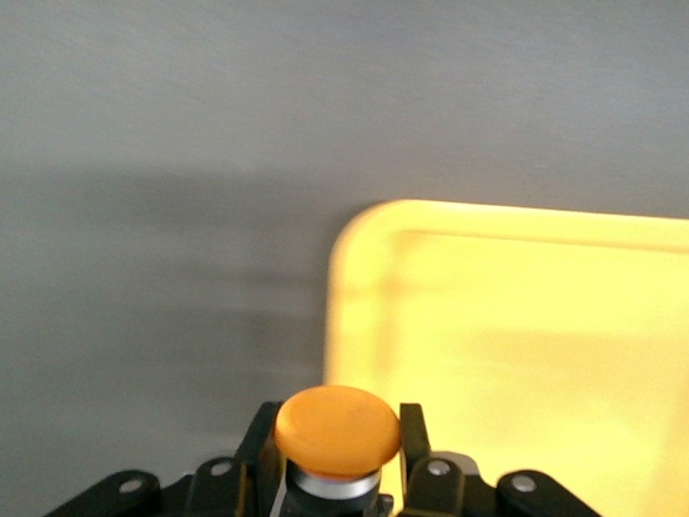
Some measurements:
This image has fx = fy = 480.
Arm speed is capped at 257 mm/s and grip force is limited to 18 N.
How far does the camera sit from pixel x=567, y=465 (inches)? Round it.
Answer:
12
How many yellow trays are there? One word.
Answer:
One
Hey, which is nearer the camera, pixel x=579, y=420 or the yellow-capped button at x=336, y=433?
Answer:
yellow-capped button at x=336, y=433
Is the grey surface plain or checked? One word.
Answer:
Plain
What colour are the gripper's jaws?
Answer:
The gripper's jaws are black.
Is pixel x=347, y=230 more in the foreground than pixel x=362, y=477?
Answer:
No.
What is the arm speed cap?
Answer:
The arm speed is capped at 257 mm/s.
